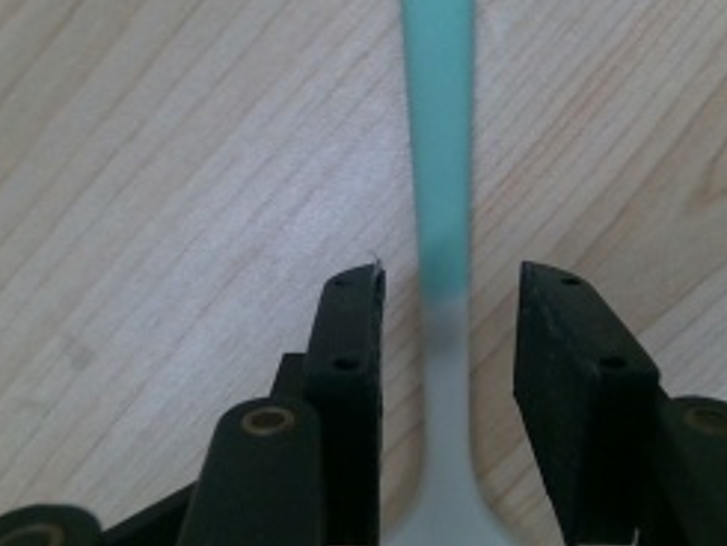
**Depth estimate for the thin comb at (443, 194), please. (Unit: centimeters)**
12.6

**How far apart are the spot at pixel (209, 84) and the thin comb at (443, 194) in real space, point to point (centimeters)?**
5.3

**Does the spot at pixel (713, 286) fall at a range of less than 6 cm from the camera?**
No.

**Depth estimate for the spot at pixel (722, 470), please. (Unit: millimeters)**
61

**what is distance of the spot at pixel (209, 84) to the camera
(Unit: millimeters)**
132

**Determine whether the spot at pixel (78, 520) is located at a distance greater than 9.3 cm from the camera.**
No.

